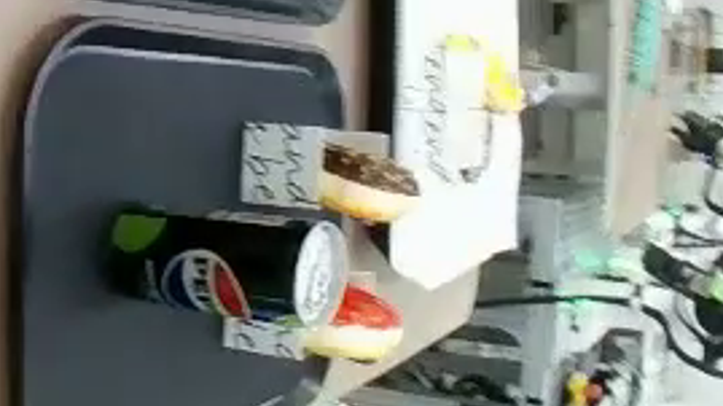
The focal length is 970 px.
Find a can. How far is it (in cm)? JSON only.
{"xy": [237, 267], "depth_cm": 45.8}
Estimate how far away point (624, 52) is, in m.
2.363
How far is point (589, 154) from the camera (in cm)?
256.0
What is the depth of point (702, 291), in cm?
97.1
